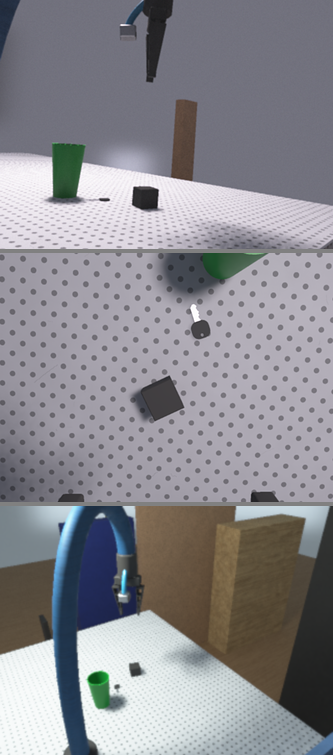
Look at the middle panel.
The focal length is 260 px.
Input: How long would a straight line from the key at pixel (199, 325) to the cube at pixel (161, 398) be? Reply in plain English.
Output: It's about 0.102 metres.
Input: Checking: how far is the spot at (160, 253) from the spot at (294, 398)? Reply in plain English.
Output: It's about 0.245 metres.
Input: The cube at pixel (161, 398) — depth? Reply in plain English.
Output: Roughly 0.289 metres from the viewpoint.
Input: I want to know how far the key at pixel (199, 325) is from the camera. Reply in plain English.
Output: 0.316 metres or so.
